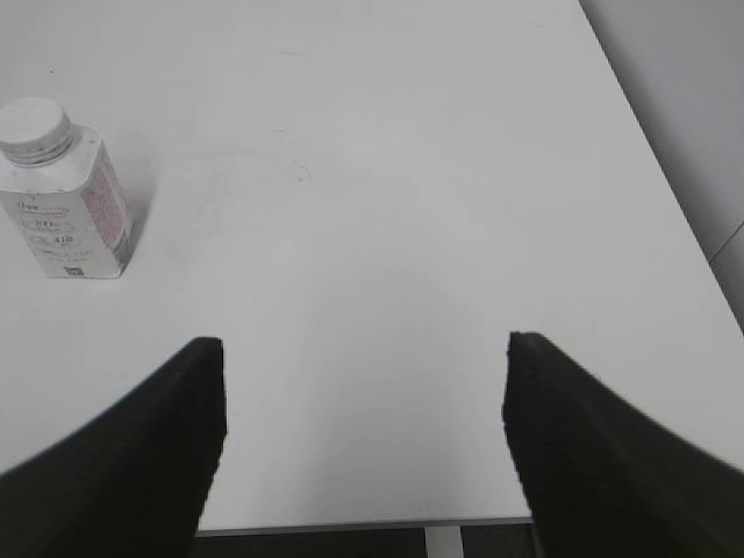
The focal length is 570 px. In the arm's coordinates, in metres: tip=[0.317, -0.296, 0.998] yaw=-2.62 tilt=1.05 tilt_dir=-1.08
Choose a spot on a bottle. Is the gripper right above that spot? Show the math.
Bottle: pixel (61, 191)
Going straight down, the gripper lands at: (338, 556)
Gap right in the picture ≈ -0.166 m
Gap up in the picture ≈ 0.179 m
Picture right, in the arm's axes = (cos(yaw), sin(yaw)) = (cos(-2.62), sin(-2.62)) = (-0.867, -0.498)
Picture up, in the arm's axes = (-sin(yaw), cos(yaw)) = (0.498, -0.867)
Move = gap right × picture right + gap up × picture up = -0.166 × (-0.867, -0.498) + 0.179 × (0.498, -0.867) = (0.233, -0.073) m
Target = tip + move = (0.317, -0.296) + (0.233, -0.073) = (0.550, -0.369) m
Distance to move = √(0.233² + (-0.073)²) = 0.244 m
Lined up (within 0.02 m)? 0.244 ≥ 0.02, so no
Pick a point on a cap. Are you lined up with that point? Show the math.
Cap: pixel (35, 124)
Going straight down, the gripper lands at: (338, 556)
Gap right in the picture ≈ -0.175 m
Gap up in the picture ≈ 0.202 m
Picture right, in the arm's axes = (cos(yaw), sin(yaw)) = (cos(-2.62), sin(-2.62)) = (-0.867, -0.498)
Picture up, in the arm's axes = (-sin(yaw), cos(yaw)) = (0.498, -0.867)
Move = gap right × picture right + gap up × picture up = -0.175 × (-0.867, -0.498) + 0.202 × (0.498, -0.867) = (0.252, -0.088) m
Target = tip + move = (0.317, -0.296) + (0.252, -0.088) = (0.569, -0.384) m
Distance to move = √(0.252² + (-0.088)²) = 0.267 m
Lined up (within 0.02 m)? 0.267 ≥ 0.02, so no
